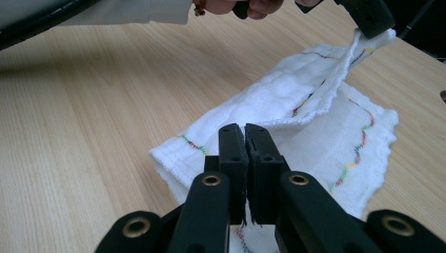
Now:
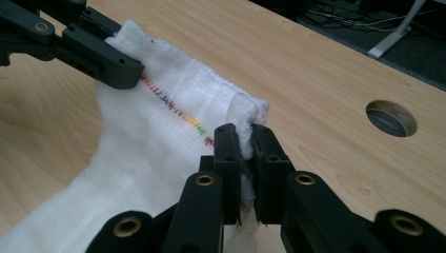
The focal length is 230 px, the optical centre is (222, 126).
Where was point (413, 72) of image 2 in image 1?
hidden
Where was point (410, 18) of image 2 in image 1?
out of view
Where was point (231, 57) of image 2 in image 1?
[335, 40]
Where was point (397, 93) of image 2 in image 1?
out of view
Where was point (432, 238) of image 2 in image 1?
on the gripper
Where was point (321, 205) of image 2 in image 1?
on the gripper
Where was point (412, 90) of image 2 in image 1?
out of view
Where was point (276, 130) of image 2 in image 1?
[374, 91]
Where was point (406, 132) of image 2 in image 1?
out of view
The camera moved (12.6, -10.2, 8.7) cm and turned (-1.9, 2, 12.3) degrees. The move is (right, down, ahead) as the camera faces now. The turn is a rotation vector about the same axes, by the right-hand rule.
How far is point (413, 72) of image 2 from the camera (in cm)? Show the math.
Same point in image 1: hidden, so can't triangulate
Depth by eye ≈ 132.8 cm
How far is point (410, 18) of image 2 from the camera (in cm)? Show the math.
Same point in image 1: out of view, so can't triangulate
Depth by eye ≈ 142.2 cm
